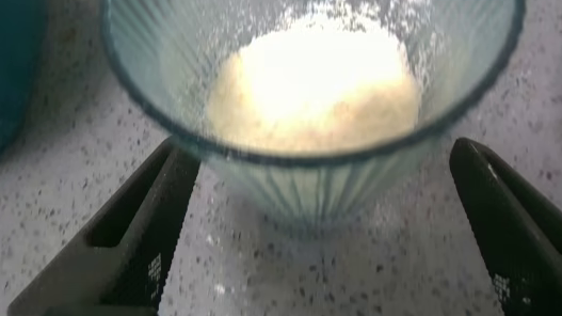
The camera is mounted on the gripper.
Operator: Which is further into the scene, the spot at 76,32 or the spot at 392,301?
Robot: The spot at 76,32.
Operator: Depth estimate for the spot at 69,290, please.
Robot: 6.8 centimetres.
Operator: Distance of the spot at 538,149 from the lens?
Robot: 16.0 centimetres.
